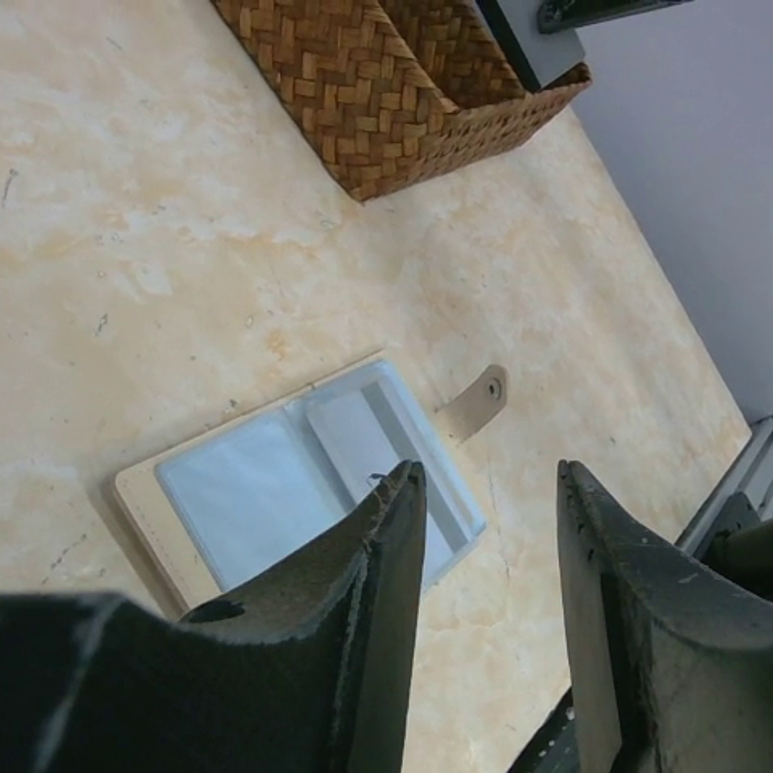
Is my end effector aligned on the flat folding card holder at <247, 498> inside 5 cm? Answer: no
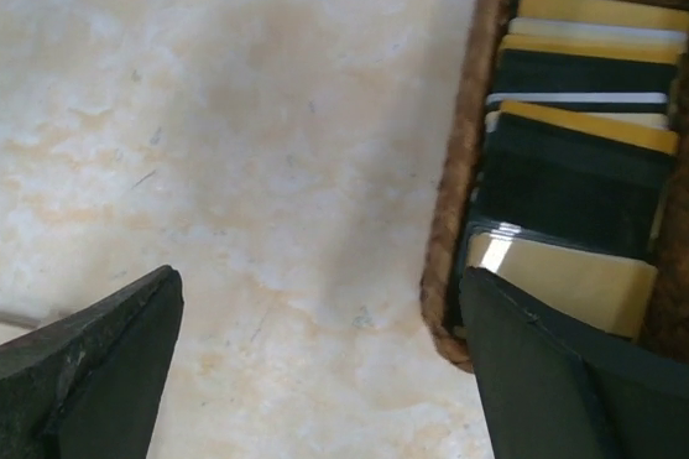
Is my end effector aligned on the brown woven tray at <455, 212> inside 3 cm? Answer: no
